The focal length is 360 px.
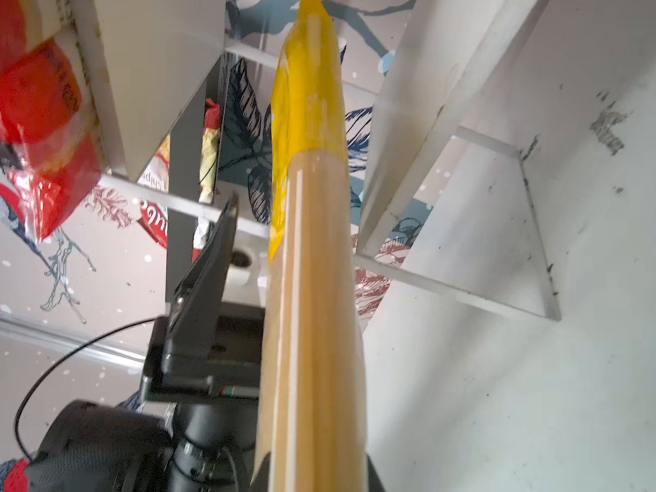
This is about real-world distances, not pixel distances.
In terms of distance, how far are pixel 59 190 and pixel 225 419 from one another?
14.2cm

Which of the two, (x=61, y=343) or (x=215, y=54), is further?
(x=61, y=343)

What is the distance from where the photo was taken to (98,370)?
0.89m

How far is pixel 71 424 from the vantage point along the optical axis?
0.712ft

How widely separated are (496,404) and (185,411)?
0.853 feet

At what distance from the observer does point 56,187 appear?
0.18m

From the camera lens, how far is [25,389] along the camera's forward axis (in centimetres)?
80.6

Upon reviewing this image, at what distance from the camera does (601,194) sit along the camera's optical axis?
0.28m

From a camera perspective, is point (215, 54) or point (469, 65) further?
point (215, 54)

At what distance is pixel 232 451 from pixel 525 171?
1.182ft

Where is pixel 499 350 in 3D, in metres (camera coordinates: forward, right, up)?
(0.334, 0.158, -0.090)

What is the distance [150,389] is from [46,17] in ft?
0.52

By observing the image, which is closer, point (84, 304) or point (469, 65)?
point (469, 65)

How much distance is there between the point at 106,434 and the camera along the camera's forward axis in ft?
0.71

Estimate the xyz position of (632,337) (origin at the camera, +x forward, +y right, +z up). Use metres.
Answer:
(0.222, 0.184, -0.052)

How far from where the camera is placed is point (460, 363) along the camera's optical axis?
0.39 metres

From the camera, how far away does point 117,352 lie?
90.7 cm

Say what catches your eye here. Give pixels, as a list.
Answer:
- yellow PASTATIME packet (312,280)
